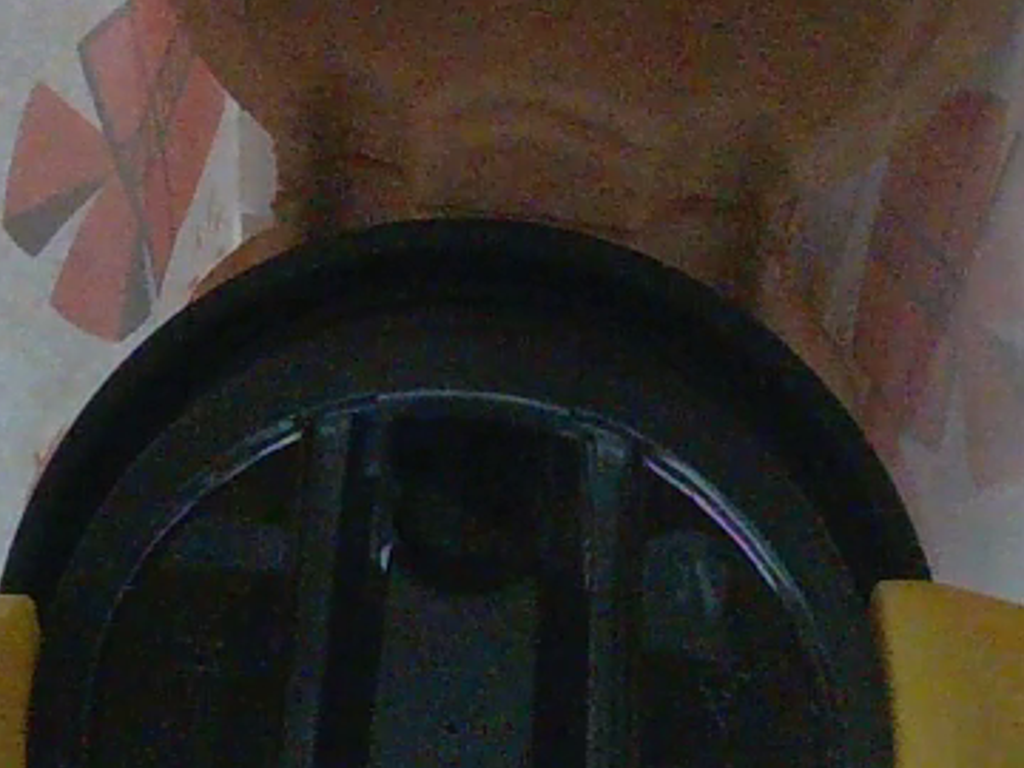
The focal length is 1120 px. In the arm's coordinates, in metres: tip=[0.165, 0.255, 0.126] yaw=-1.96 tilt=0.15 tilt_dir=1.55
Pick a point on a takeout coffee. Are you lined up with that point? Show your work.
Takeout coffee: at (453, 649)
Where the gripper would land: (454, 643)
Gap right in the picture ≈ 0.001 m
Gap up in the picture ≈ 0.006 m
Picture right, in the arm's axes = (cos(yaw), sin(yaw)) = (cos(-1.96), sin(-1.96)) = (-0.379, -0.925)
Picture up, in the arm's axes = (-sin(yaw), cos(yaw)) = (0.925, -0.379)
Move = gap right · picture right + gap up · picture up = 0.001 · (-0.379, -0.925) + 0.006 · (0.925, -0.379) = (0.005, -0.003) m
Goal = tip + move = (0.165, 0.255) + (0.005, -0.003) = (0.170, 0.252) m
Length of the move = √(0.005² + (-0.003)²) = 0.006 m
Lined up (within 0.02 m)? 0.006 < 0.02, so yes
